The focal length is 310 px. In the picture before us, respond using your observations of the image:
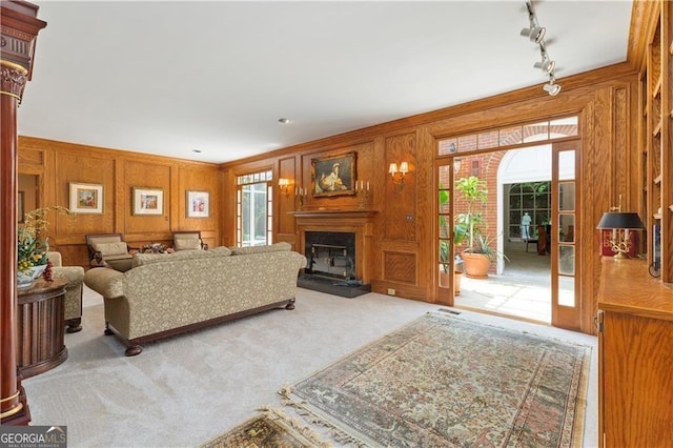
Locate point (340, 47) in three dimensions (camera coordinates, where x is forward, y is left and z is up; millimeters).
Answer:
(2811, -33, 1596)

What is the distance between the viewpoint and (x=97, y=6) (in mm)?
2270

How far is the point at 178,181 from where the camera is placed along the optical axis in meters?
7.87

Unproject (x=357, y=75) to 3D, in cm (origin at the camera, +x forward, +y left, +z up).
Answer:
(336, -22, 161)

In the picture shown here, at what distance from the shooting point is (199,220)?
27.1ft

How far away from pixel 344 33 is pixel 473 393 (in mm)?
2957

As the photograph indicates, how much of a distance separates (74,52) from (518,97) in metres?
4.76

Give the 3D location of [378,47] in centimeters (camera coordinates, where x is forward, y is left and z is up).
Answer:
(282, -38, 160)

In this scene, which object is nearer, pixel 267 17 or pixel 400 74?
pixel 267 17

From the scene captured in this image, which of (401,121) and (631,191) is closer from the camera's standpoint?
(631,191)

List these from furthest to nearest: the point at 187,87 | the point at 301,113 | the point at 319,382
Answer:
1. the point at 301,113
2. the point at 187,87
3. the point at 319,382

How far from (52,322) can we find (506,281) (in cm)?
671

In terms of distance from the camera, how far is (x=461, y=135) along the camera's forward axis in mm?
4352

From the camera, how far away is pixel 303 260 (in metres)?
4.35

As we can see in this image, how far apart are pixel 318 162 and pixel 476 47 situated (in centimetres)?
377

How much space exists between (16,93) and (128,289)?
188 centimetres

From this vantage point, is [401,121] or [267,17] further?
[401,121]

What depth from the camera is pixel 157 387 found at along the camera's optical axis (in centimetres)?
226

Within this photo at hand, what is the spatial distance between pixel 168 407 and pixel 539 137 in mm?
4525

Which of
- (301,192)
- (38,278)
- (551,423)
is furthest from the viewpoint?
(301,192)

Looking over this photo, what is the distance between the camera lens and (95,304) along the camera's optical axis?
4.43 meters

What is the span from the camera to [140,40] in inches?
106

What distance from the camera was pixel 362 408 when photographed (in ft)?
6.57
